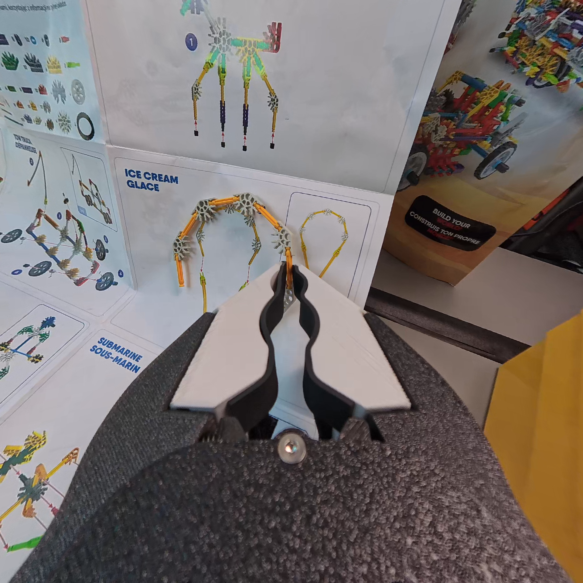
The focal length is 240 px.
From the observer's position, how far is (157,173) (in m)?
0.162

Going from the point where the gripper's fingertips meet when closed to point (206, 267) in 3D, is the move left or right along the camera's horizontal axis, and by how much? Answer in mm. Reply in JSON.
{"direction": "left", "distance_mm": 62}

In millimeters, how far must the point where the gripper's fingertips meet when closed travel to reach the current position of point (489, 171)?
168

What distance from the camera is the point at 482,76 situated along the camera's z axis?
164 millimetres

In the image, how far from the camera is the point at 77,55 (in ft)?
0.464

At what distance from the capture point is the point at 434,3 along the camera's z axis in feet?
0.311

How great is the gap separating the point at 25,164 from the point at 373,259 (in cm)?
33.7

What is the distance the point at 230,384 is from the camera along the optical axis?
0.226 ft

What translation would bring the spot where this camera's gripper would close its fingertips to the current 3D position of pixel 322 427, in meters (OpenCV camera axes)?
(0.019, 0.099, 0.000)

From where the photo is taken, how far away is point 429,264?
0.262 m

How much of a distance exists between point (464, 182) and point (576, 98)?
0.215ft

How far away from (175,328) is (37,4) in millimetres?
204

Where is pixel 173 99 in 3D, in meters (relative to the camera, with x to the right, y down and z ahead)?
(-0.067, -0.110, 0.140)

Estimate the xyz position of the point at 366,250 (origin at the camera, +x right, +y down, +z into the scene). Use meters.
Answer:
(0.043, -0.023, 0.139)

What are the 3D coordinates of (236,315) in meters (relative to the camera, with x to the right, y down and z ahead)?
(-0.021, 0.009, 0.095)

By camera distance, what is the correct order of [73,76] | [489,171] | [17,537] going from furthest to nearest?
[489,171], [73,76], [17,537]

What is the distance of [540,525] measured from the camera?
0.342 feet

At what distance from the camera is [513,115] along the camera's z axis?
0.160m

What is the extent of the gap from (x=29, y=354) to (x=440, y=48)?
0.297 meters

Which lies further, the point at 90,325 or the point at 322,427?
the point at 90,325

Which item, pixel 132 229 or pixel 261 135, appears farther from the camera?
pixel 132 229

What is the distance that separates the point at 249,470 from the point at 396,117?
0.146 m

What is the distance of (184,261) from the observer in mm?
182

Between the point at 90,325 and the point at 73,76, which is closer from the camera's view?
the point at 73,76

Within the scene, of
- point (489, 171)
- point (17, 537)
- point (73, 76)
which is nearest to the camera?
point (17, 537)

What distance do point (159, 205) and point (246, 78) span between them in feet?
0.317

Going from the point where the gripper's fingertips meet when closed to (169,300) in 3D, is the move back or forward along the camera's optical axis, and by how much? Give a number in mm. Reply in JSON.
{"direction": "forward", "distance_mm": 40}
